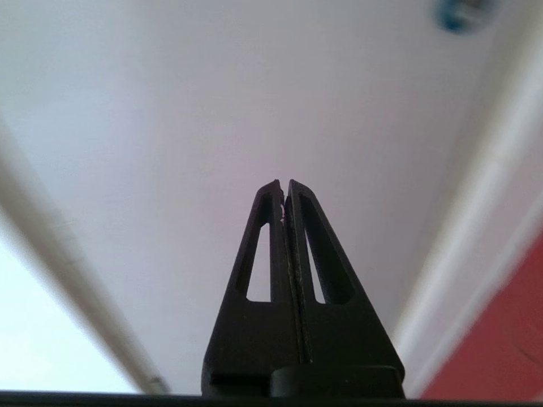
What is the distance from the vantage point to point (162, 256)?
51.8 centimetres

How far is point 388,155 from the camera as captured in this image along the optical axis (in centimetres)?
44.3

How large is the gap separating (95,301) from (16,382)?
1.115 feet

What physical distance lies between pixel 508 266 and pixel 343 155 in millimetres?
327

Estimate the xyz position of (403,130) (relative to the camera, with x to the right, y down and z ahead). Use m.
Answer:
(0.147, -0.082, 0.423)

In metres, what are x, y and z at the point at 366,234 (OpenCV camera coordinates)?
(0.134, 0.045, 0.533)

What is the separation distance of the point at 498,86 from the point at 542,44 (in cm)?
4.8

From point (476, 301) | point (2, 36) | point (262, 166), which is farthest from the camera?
point (476, 301)

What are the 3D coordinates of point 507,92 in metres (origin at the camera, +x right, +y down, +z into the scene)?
(0.253, -0.119, 0.407)

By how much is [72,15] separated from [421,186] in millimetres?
427

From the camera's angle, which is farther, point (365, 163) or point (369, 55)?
point (365, 163)

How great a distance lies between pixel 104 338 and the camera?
59.9cm

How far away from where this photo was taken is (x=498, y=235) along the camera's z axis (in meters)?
0.51

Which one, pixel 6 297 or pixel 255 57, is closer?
pixel 255 57

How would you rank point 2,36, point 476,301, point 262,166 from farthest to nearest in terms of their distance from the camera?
point 476,301 → point 262,166 → point 2,36

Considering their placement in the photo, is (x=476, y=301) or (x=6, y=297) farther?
(x=476, y=301)

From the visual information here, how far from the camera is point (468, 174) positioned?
18.80 inches

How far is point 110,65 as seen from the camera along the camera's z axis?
335 mm

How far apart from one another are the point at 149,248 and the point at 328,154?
27.6 cm

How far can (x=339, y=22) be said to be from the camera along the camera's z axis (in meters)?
0.34

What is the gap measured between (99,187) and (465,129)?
16.97 inches

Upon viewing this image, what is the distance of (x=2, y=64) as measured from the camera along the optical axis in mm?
320

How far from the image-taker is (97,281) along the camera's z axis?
1.758 feet
